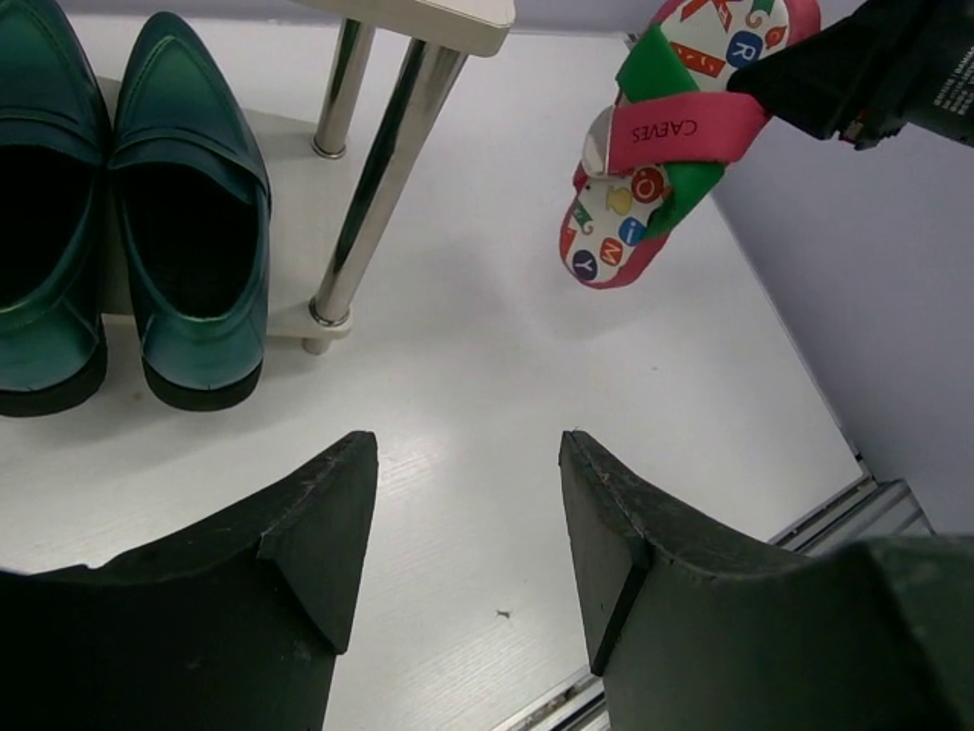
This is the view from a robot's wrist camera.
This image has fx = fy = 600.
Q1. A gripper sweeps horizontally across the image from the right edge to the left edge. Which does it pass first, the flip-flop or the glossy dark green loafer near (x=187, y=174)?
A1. The flip-flop

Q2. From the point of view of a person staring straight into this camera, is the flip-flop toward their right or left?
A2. Left

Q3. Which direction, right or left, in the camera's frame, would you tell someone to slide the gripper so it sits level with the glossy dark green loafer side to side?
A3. Left

